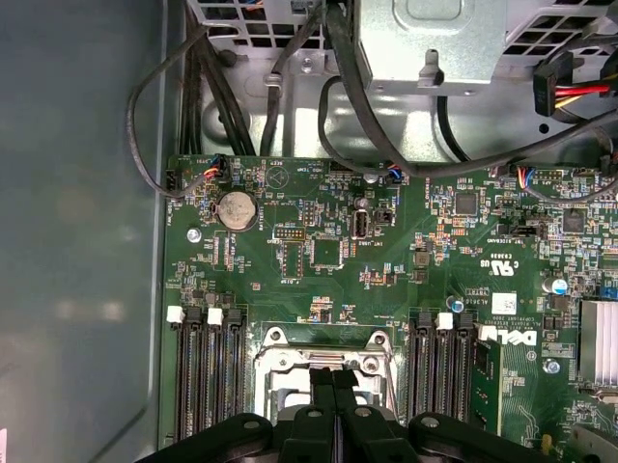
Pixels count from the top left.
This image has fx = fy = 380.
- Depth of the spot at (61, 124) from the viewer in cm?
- 12.5 centimetres
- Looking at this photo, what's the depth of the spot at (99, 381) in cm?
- 15.4 centimetres
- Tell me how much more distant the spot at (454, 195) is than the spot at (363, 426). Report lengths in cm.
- 10.5 centimetres
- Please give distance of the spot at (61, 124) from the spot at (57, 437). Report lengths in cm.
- 10.6 centimetres
